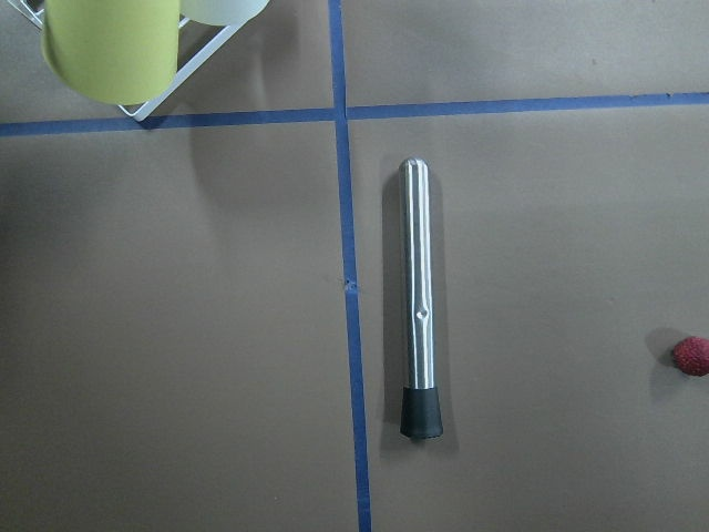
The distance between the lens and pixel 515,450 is 40.3 centimetres.
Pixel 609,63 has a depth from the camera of 41.3 centimetres.
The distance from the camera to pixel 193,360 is 39.1 centimetres.
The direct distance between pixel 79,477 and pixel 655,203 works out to 49.5 centimetres.
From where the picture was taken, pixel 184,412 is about 39.0 centimetres away.
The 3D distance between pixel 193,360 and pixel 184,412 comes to 4.0 centimetres.
